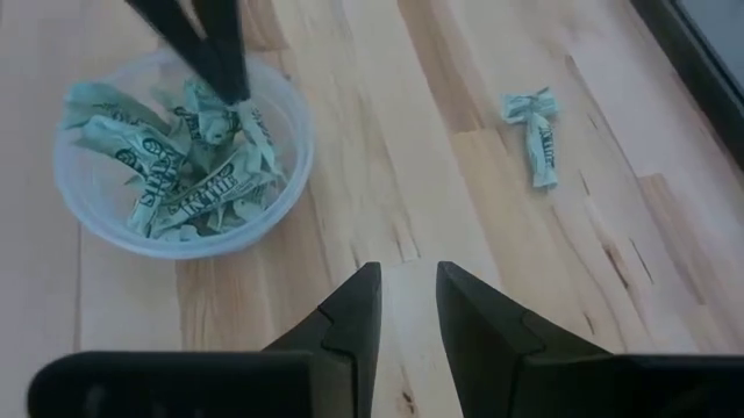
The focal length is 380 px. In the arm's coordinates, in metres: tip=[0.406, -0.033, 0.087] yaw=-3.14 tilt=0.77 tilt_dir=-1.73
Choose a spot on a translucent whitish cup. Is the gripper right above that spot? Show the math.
Translucent whitish cup: pixel (91, 175)
Going straight down, the gripper lands at: (362, 319)
Offset right in the picture ≈ -0.124 m
Offset up in the picture ≈ 0.049 m
Picture right, in the arm's axes = (cos(yaw), sin(yaw)) = (cos(-3.14), sin(-3.14)) = (-1.000, -0.002)
Picture up, in the arm's axes = (-sin(yaw), cos(yaw)) = (0.002, -1.000)
Move = offset right × picture right + offset up × picture up = -0.124 × (-1.000, -0.002) + 0.049 × (0.002, -1.000) = (0.124, -0.049) m
New position = tip + move = (0.406, -0.033) + (0.124, -0.049) = (0.530, -0.082) m
Length of the move = √(0.124² + (-0.049)²) = 0.133 m
Lined up (within 0.02 m)? 0.133 ≥ 0.02, so no
